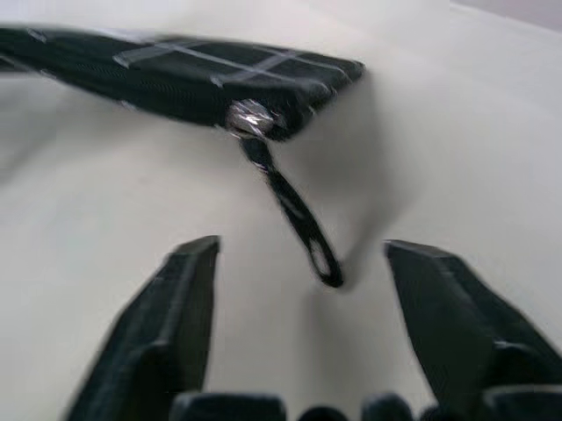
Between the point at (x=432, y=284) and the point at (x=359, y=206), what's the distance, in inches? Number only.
3.3

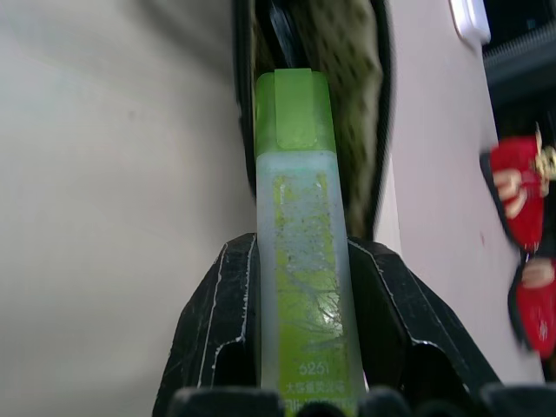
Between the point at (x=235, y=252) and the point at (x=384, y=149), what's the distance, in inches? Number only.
2.6

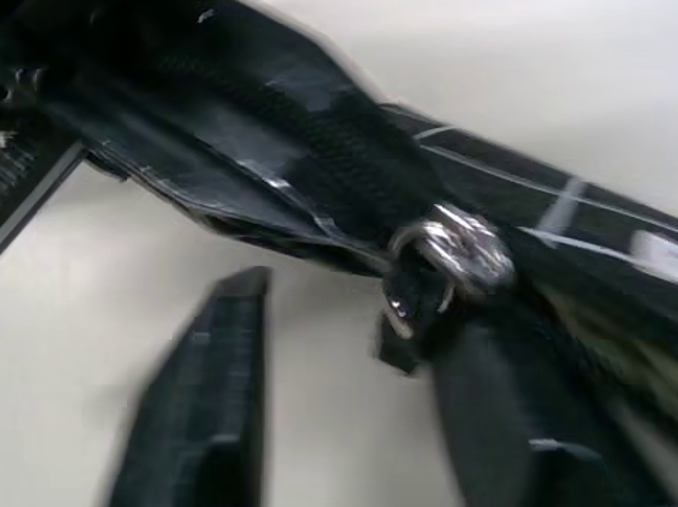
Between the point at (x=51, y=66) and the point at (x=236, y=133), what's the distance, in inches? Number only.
1.4

